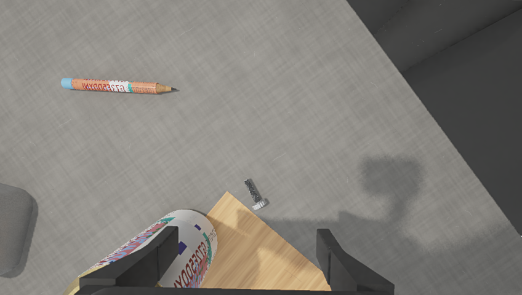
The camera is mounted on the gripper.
Side offset from my fingertips to the can? Answer in centimeters.
4.2 centimetres left
From the TCP, which is closer: the pen or the bolt?
the bolt
sideways + vertical offset from gripper axis to the spot at pixel (425,260)
Answer in centimeters.
17.3 centimetres right; 6.0 centimetres down
